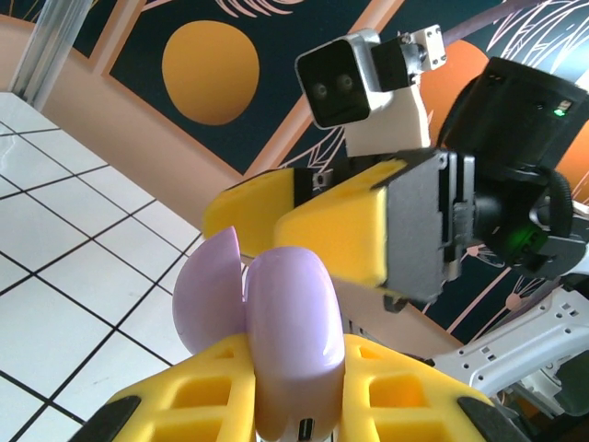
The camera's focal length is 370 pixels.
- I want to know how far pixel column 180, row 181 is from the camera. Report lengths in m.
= 0.715
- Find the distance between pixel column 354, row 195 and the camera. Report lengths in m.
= 0.125
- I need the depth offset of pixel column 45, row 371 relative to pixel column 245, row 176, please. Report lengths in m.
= -0.395
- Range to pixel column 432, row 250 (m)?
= 0.147
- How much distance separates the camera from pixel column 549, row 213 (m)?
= 0.243
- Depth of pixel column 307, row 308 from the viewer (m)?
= 0.075
